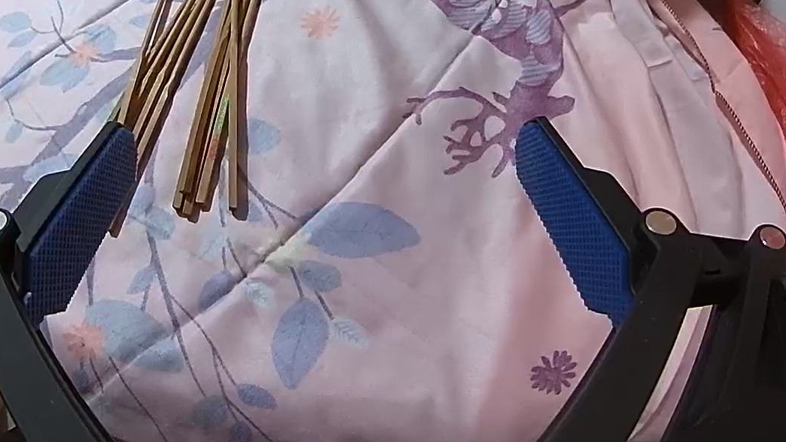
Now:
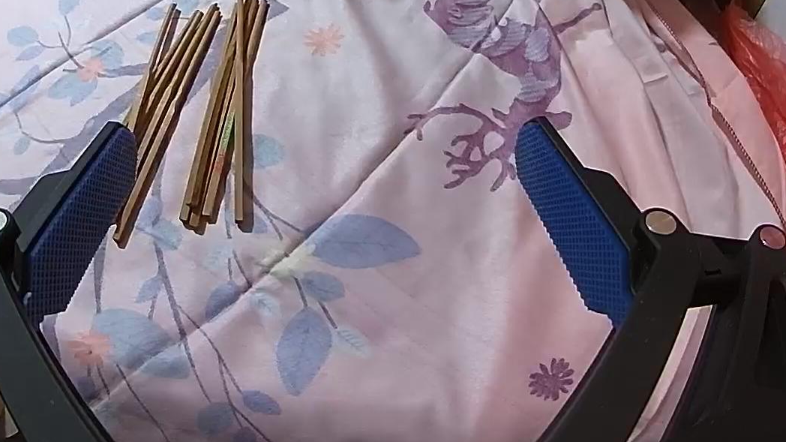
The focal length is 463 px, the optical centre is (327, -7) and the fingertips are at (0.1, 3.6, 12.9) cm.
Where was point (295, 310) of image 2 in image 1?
[290, 300]
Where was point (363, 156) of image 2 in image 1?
[360, 141]
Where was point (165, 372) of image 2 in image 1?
[158, 365]
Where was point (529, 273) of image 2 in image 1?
[531, 262]
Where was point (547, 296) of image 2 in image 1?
[549, 286]
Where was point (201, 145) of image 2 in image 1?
[194, 131]
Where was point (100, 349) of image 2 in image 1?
[93, 341]
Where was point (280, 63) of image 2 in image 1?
[276, 46]
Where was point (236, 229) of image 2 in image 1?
[230, 216]
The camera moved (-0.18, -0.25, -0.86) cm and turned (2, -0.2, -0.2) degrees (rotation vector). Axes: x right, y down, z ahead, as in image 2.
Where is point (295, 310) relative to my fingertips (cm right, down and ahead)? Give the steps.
In image 1: (290, 300)
Lens distortion: too large to triangulate
Depth by eye ≈ 21.5 cm
Right of the camera ≈ -1.8 cm
Down from the camera ≈ 17.8 cm
From the fingertips = (right, down, depth) − fingertips = (-1.8, 17.8, 21.5) − (0.1, 3.6, 12.9) = (-1.9, 14.2, 8.6) cm
Between the fingers? no
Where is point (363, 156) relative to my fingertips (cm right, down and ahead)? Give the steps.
In image 1: (360, 141)
Lens distortion: small
With the camera's turn undone = (360, 141) rotated by (-2, 0.2, 0.2) degrees = (361, 159)
Parallax in y = 159 − 156 = 3 px, too small to triangulate
Depth by eye ≈ 29.3 cm
Right of the camera ≈ 2.4 cm
Down from the camera ≈ 10.8 cm
From the fingertips = (right, down, depth) − fingertips = (2.4, 10.8, 29.3) − (0.1, 3.6, 12.9) = (2.3, 7.2, 16.4) cm
Between the fingers? no
